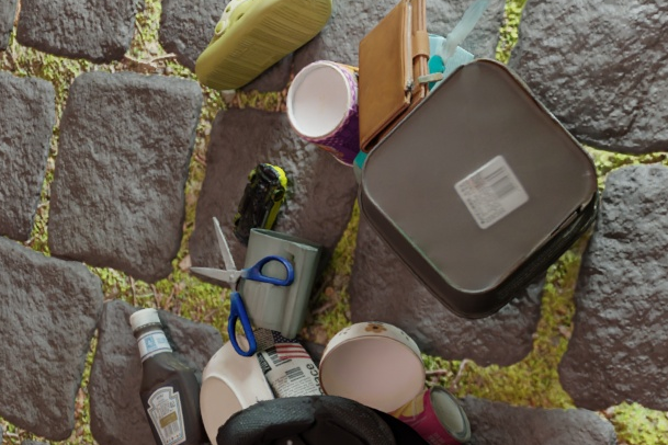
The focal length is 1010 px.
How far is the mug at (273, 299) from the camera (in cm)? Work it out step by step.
Endpoints: (289, 234), (261, 328)
Physical size ≈ 11.0 cm
Size in the image = sqrt((289 - 261)^2 + (328 - 234)^2) = 98 px
Depth = focal length * physical size / size in the image = 1010 * 11.0 / 98 = 113.4 cm
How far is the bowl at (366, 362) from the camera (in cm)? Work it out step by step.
Endpoints: (319, 369), (425, 369)
Physical size ≈ 11.4 cm
Size in the image = 425 - 319 = 106 px
Depth = focal length * physical size / size in the image = 1010 * 11.4 / 106 = 108.6 cm
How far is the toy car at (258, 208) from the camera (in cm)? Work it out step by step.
Endpoints: (273, 164), (245, 243)
Physical size ≈ 9.9 cm
Size in the image = sqrt((273 - 245)^2 + (243 - 164)^2) = 84 px
Depth = focal length * physical size / size in the image = 1010 * 9.9 / 84 = 119.0 cm
